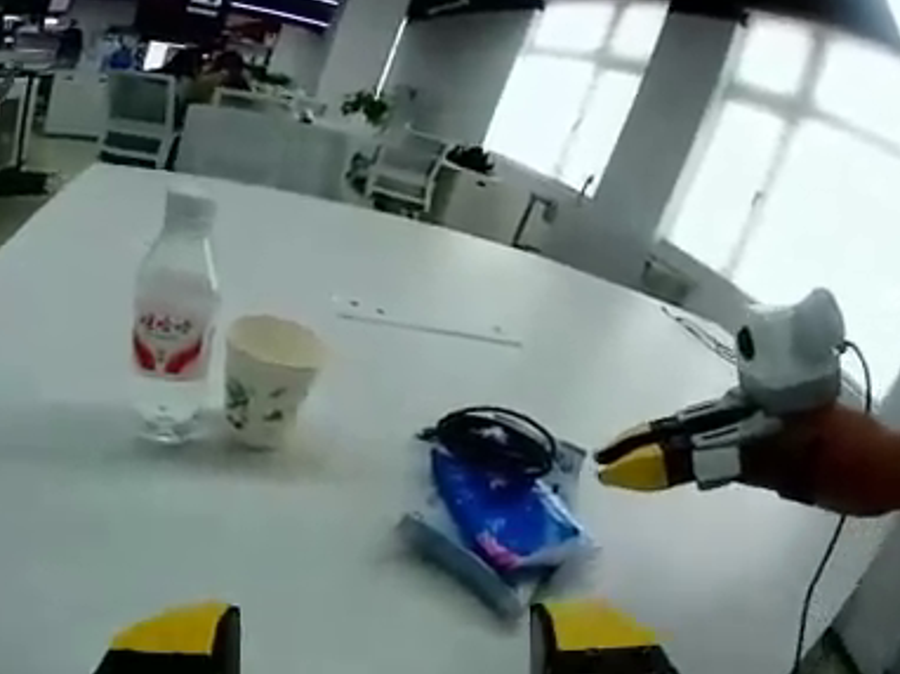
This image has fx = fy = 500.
Verify: width of the paper cup > 100 mm? (Y/N)
=> N
What is the longest dimension of the paper cup, in mm? Just the number.
=> 93
